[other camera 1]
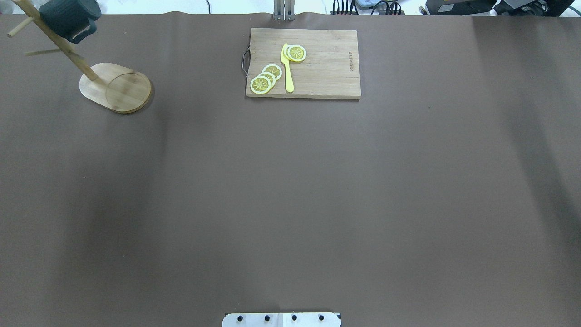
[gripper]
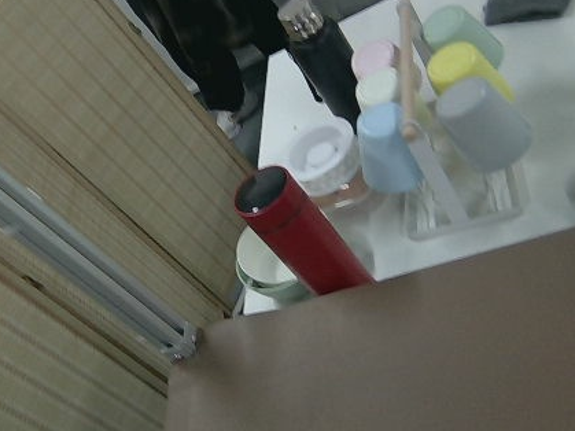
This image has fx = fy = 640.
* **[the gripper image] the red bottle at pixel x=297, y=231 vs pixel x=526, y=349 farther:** The red bottle at pixel x=297, y=231
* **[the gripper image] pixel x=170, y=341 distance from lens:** 76.1 centimetres
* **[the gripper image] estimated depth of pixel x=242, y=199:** 67.7 centimetres
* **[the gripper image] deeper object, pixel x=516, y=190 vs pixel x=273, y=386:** Pixel x=516, y=190
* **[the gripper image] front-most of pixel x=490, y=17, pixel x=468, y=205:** Pixel x=468, y=205
